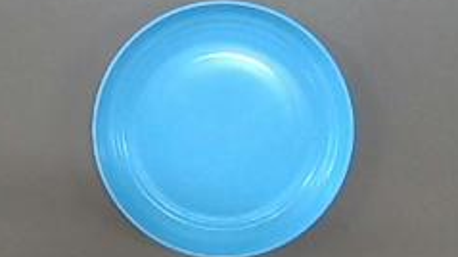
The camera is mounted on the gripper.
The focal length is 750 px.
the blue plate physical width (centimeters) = 19.9
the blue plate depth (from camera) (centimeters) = 57.9
